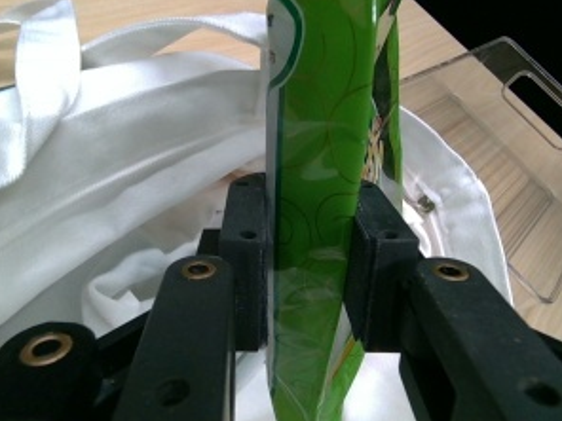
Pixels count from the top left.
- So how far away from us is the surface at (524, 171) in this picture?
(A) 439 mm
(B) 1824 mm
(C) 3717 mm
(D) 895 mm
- A
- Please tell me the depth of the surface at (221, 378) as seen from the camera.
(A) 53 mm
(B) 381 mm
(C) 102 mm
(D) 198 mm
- A
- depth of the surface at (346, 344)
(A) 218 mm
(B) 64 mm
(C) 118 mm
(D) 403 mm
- C
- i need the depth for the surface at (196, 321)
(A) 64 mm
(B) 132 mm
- A
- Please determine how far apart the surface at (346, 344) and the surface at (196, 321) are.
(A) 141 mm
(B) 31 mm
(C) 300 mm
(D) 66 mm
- D
